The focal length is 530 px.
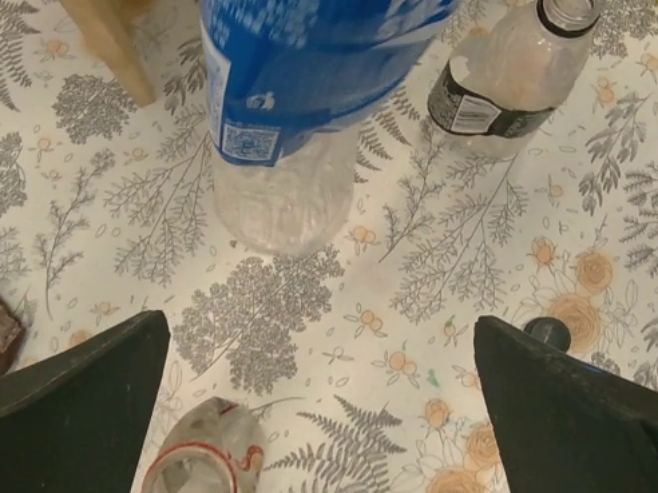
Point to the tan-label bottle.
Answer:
(202, 478)

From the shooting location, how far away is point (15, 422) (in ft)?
0.259

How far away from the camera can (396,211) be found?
1.267 feet

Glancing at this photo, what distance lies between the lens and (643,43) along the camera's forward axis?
0.416 m

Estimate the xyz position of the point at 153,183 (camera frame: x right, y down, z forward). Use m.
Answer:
(-0.130, -0.046, 0.388)

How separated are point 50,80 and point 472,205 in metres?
0.336

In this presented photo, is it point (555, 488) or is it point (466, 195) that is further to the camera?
point (466, 195)

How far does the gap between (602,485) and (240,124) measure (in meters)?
0.104

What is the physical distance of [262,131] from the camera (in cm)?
12.8

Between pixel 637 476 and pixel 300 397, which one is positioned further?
pixel 300 397

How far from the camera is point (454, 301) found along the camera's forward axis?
37.3 cm

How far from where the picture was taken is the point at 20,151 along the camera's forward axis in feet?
1.285

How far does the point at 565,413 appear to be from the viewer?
9.6cm

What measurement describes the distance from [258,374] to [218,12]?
29.0 cm

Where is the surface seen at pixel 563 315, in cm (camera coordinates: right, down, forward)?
(16.7, 5.0, 37.3)

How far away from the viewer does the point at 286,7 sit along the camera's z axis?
9.9 centimetres

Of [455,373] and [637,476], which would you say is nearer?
[637,476]

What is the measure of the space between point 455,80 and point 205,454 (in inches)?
9.75
